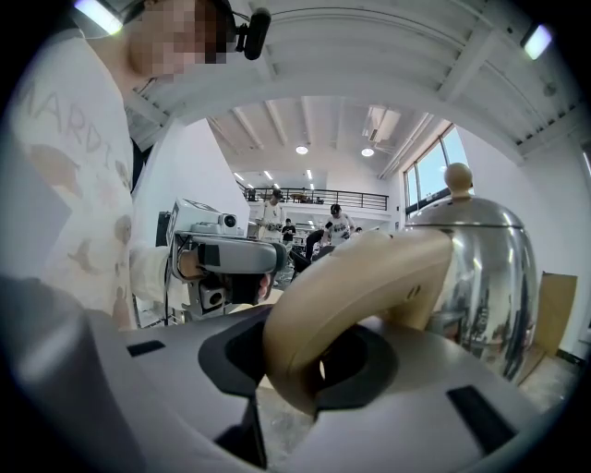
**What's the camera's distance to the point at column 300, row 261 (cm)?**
About 208.2 centimetres

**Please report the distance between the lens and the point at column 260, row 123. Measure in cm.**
About 535.7 centimetres

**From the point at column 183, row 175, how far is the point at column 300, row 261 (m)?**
About 2.778 metres

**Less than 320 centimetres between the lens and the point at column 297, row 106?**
No

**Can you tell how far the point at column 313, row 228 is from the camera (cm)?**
About 763.6 centimetres

